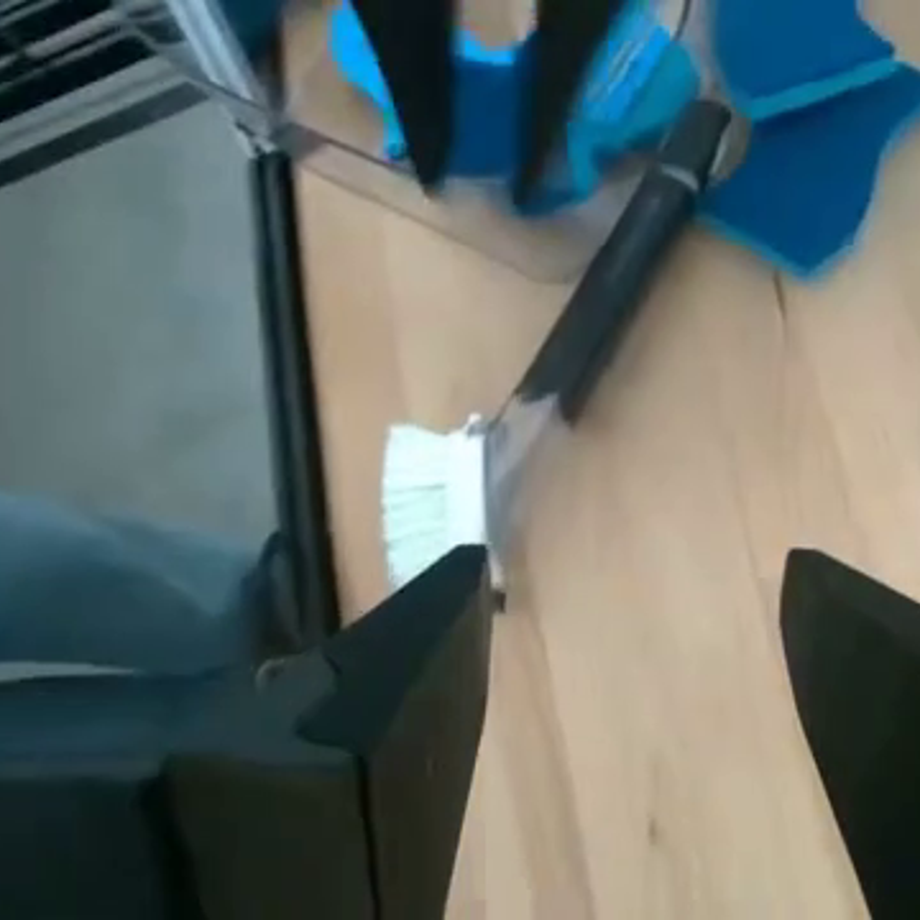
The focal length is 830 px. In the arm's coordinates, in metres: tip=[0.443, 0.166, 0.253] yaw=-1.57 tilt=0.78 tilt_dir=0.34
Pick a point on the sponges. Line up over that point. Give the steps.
Sponges: at (775, 141)
Going straight down, the gripper lands at: (784, 716)
Gap right in the image: about 0.019 m
Gap up in the image: about 0.246 m
Image right, in the arm's axes = (cos(yaw), sin(yaw)) = (cos(-1.57), sin(-1.57)) = (0.001, -1.000)
Image up, in the arm's axes = (-sin(yaw), cos(yaw)) = (1.000, 0.001)
Move = gap right * image right + gap up * image up = 0.019 * (0.001, -1.000) + 0.246 * (1.000, 0.001) = (0.246, -0.019) m
Target = tip + move = (0.443, 0.166) + (0.246, -0.019) = (0.689, 0.147) m
Length of the move = sqrt(0.246^2 + (-0.019)^2) = 0.247 m
Lined up to begin with (within 0.02 m)? 0.247 >= 0.02, so no
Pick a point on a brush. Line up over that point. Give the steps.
Brush: at (514, 438)
Going straight down, the gripper lands at: (784, 716)
Gap right in the image: about -0.104 m
Gap up in the image: about 0.117 m
Image right, in the arm's axes = (cos(yaw), sin(yaw)) = (cos(-1.57), sin(-1.57)) = (0.001, -1.000)
Image up, in the arm's axes = (-sin(yaw), cos(yaw)) = (1.000, 0.001)
Move = gap right * image right + gap up * image up = -0.104 * (0.001, -1.000) + 0.117 * (1.000, 0.001) = (0.117, 0.104) m
Target = tip + move = (0.443, 0.166) + (0.117, 0.104) = (0.560, 0.270) m
Length of the move = sqrt(0.117^2 + 0.104^2) = 0.157 m
Lined up to begin with (within 0.02 m)? 0.157 >= 0.02, so no
